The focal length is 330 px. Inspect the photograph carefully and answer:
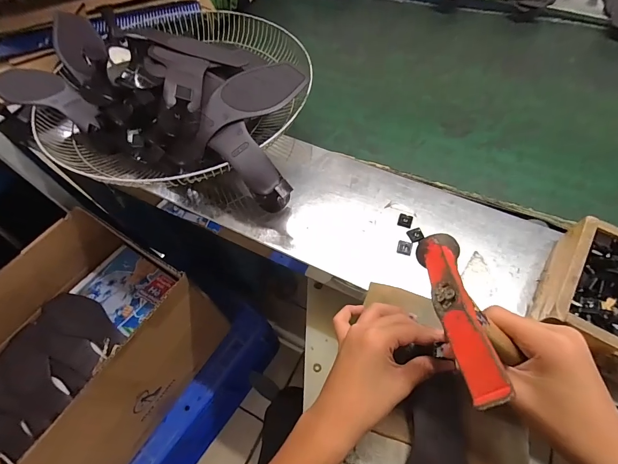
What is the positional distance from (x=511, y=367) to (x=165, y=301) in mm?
518

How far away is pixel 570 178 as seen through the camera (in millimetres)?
519

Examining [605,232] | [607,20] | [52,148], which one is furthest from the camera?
[607,20]

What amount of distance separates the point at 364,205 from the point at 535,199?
0.268 metres

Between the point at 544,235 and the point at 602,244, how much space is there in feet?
0.259

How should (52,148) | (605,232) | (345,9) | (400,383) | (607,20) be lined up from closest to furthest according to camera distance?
(400,383) → (605,232) → (52,148) → (607,20) → (345,9)

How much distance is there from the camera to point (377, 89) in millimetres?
664

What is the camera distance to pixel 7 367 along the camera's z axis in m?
0.666

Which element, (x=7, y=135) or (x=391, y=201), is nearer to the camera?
(x=391, y=201)

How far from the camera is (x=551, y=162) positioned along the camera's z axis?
545mm

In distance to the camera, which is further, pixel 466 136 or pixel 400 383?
pixel 466 136

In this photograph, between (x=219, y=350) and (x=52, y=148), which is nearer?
(x=52, y=148)

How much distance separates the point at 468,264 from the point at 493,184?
0.172 m

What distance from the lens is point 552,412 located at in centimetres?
22.9

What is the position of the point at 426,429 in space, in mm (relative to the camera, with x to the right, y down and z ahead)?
(113, 190, 318)

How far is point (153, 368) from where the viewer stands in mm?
642

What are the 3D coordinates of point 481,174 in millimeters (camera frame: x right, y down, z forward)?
(280, -94, 537)

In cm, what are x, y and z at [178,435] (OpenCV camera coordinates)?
(-31.4, 48.9, 79.4)

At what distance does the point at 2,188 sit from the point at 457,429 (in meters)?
0.961

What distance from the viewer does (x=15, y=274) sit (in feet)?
2.038

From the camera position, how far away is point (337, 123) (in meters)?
0.630

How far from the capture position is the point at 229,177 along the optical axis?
0.541m

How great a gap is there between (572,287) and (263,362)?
88.8 cm
